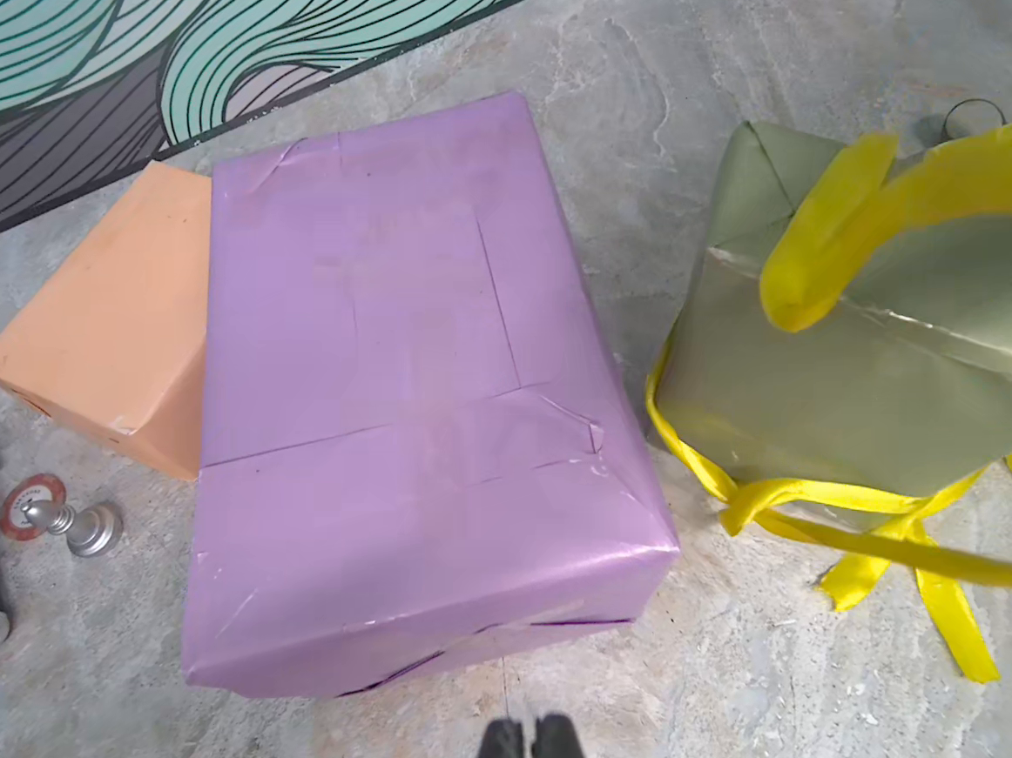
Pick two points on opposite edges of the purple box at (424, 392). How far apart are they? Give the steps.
Real span ≈ 16.0 cm
Edges: (203, 448), (604, 348)
Span in pixels = √((604 − 203)² + (448 − 348)²) = 413 px
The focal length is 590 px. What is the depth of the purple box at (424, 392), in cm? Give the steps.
Depth = focal length × real span ÷ span in pixels = 590 × 16.0 ÷ 413 = 22.9 cm
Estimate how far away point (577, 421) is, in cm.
22.0
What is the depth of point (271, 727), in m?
0.30
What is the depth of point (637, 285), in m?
0.41
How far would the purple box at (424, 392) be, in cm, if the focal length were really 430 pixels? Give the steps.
Depth = focal length × real span ÷ span in pixels = 430 × 16.0 ÷ 413 = 16.7 cm
